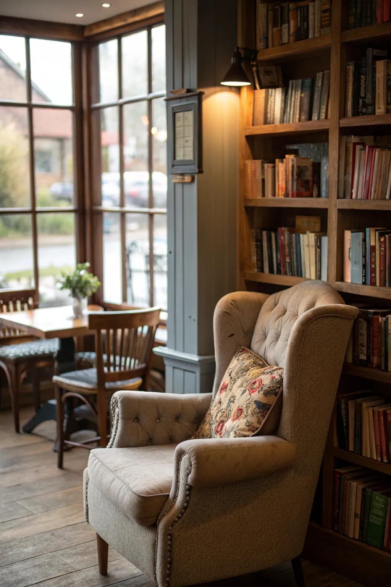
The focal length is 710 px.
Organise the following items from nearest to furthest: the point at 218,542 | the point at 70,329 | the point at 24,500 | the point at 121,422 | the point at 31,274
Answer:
the point at 218,542 < the point at 121,422 < the point at 24,500 < the point at 70,329 < the point at 31,274

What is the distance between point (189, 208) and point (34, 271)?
7.56 feet

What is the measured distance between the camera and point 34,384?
4844mm

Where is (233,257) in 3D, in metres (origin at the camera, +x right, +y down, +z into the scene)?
(0.19, -0.18, 3.46)

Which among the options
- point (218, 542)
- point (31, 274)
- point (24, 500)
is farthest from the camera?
point (31, 274)

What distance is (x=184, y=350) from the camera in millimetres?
3482

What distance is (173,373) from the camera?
3.57 meters

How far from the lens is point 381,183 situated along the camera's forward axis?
2.76 metres

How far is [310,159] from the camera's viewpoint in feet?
10.6

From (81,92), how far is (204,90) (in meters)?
2.35

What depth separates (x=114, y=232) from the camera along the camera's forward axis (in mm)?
5215

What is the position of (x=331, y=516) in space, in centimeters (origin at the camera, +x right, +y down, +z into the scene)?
(57, 94, 298)

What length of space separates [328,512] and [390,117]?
1631 millimetres

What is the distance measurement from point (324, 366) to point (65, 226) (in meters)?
3.31

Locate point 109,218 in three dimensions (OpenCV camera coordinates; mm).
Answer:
(-641, -561, 5258)

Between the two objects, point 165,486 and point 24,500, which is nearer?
point 165,486

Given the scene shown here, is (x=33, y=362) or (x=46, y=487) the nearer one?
(x=46, y=487)

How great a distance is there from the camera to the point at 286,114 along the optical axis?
321cm

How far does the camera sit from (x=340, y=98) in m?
2.87

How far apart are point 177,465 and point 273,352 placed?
2.38ft

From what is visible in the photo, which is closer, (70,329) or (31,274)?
(70,329)

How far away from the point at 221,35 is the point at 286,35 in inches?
12.7

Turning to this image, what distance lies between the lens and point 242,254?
3.48m
